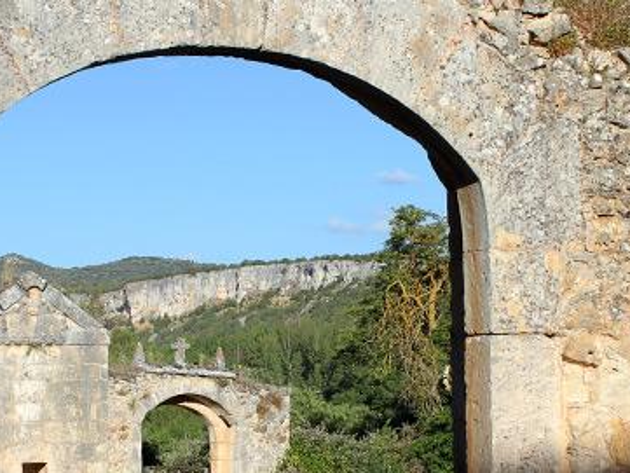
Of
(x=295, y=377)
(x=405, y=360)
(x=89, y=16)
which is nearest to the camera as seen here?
(x=89, y=16)

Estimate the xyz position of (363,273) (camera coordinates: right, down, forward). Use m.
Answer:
(2.07, 1.56, 71.63)

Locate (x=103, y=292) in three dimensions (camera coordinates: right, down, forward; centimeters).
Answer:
(-946, 250, 7493)

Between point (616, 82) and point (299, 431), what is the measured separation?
838 inches

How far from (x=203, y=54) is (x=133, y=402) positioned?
16.3 meters

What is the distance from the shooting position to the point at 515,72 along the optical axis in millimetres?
5965

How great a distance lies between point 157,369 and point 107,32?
55.9 feet

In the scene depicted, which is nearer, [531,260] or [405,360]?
[531,260]

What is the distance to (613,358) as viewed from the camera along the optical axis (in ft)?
19.8

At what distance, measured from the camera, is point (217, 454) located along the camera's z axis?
2348 centimetres

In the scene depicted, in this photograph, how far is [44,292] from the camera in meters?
18.7

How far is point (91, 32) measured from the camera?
5.33 metres

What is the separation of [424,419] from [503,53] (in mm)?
20938

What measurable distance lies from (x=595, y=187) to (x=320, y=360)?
4088 centimetres

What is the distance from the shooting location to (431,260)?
89.5ft

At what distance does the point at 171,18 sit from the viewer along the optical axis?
17.8 feet

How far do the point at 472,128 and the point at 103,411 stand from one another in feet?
46.3

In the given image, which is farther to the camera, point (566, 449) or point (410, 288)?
point (410, 288)

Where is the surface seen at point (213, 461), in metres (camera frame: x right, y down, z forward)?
(-1.42, 3.16, 23.54)

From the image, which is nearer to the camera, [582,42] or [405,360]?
[582,42]

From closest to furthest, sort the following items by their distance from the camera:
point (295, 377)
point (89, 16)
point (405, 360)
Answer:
point (89, 16)
point (405, 360)
point (295, 377)

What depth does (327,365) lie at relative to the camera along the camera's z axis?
45512mm

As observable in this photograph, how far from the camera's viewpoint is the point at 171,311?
78.0 metres
